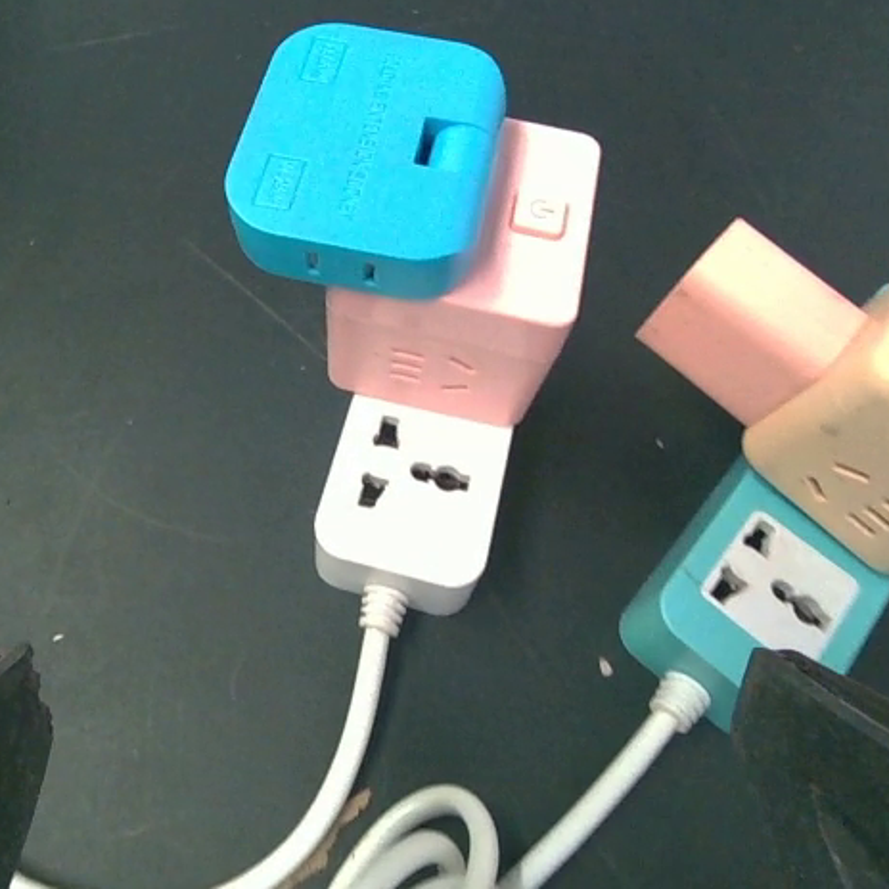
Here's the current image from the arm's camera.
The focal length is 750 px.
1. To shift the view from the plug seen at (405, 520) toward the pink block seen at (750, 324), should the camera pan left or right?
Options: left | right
right
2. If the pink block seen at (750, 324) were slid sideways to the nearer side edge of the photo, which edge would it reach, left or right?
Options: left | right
right
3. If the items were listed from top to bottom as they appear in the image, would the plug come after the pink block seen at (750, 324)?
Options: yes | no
yes
